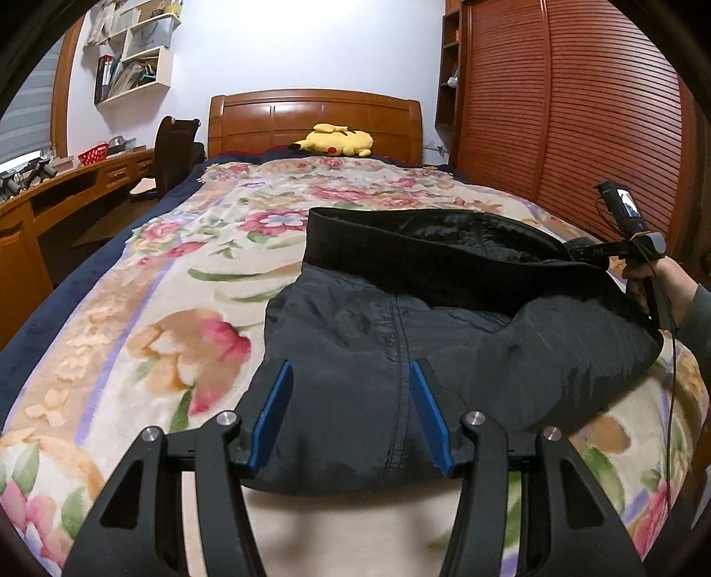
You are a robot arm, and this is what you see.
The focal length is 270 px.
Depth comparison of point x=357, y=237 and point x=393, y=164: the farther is point x=393, y=164.
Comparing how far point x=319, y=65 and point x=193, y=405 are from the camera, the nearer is point x=193, y=405.
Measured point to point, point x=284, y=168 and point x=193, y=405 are 1.3 m apart.
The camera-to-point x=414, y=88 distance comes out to 1.6 m.
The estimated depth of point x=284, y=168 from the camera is 1.2 m.
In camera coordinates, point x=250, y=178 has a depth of 1.1 m.
